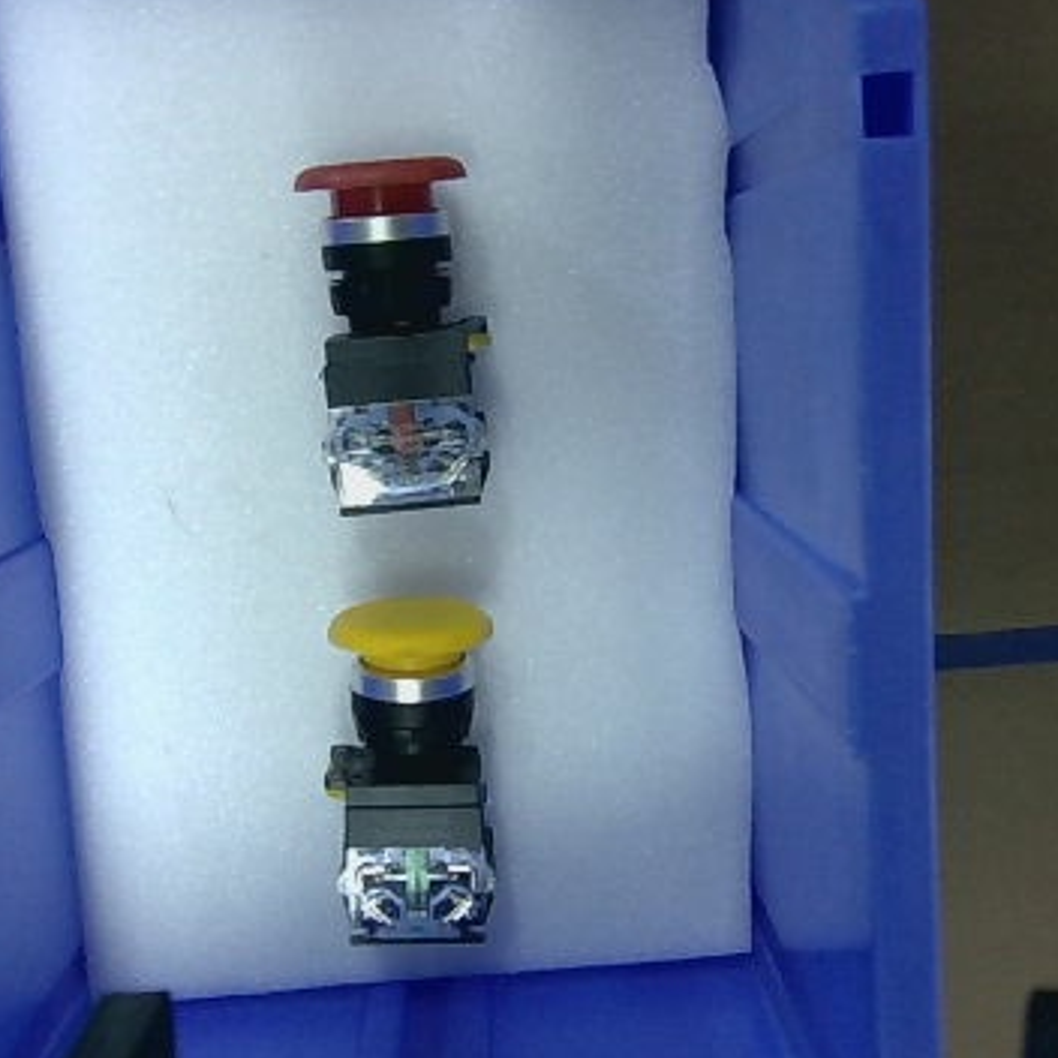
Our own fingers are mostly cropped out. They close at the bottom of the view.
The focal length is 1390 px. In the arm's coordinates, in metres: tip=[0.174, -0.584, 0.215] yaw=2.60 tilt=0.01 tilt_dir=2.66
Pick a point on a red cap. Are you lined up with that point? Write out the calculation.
Red cap: pixel (380, 184)
Spot straight below the gripper: (549, 663)
Offset right in the image ≈ -0.036 m
Offset up in the image ≈ 0.114 m
Image right, in the arm's axes = (cos(yaw), sin(yaw)) = (cos(2.60), sin(2.60)) = (-0.857, 0.516)
Image up, in the arm's axes = (-sin(yaw), cos(yaw)) = (-0.516, -0.857)
Move = offset right × image right + offset up × image up = -0.036 × (-0.857, 0.516) + 0.114 × (-0.516, -0.857) = (-0.028, -0.116) m
Target = tip + move = (0.174, -0.584) + (-0.028, -0.116) = (0.146, -0.700) m
Length of the move = √((-0.028)² + (-0.116)²) = 0.119 m
Lined up (within 0.02 m)? 0.119 ≥ 0.02, so no
